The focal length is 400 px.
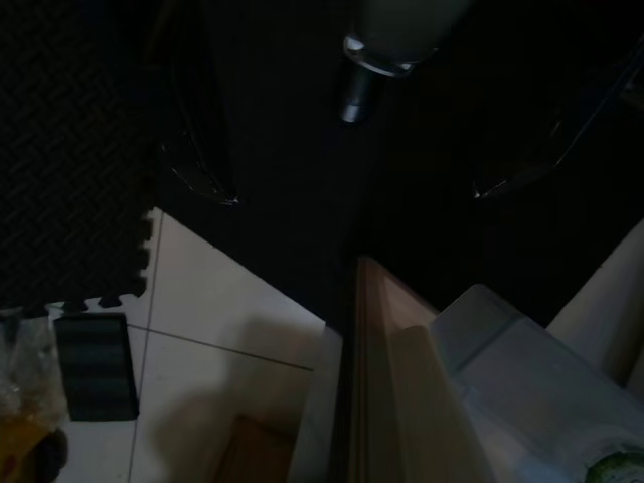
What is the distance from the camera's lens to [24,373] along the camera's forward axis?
693 millimetres

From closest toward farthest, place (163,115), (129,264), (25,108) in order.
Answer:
1. (163,115)
2. (25,108)
3. (129,264)

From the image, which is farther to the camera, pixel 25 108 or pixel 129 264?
pixel 129 264

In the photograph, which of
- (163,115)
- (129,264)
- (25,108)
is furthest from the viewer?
(129,264)

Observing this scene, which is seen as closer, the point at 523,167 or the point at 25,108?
the point at 523,167

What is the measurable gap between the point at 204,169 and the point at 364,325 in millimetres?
251

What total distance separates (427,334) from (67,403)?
2.441 ft

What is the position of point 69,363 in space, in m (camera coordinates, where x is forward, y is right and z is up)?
(0.725, -0.461, -0.211)

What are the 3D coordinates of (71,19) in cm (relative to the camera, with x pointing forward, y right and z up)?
(52.3, -33.0, 30.3)

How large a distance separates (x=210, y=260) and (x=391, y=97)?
0.407 m

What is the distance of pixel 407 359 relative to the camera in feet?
0.894

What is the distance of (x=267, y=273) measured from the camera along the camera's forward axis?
2.297ft

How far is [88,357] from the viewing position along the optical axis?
2.370ft

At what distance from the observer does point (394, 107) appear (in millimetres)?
629

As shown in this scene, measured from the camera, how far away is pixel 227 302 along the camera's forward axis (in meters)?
0.713

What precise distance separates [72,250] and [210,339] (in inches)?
10.72

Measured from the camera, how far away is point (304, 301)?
27.76 inches

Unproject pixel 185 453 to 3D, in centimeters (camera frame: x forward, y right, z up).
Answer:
(78.3, -26.9, -40.4)

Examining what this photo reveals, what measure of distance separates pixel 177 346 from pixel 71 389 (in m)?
0.216

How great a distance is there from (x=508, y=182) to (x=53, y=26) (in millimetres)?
628

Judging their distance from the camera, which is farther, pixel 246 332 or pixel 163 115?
pixel 246 332

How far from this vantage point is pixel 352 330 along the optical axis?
304 millimetres

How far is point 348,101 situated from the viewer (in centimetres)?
62.8
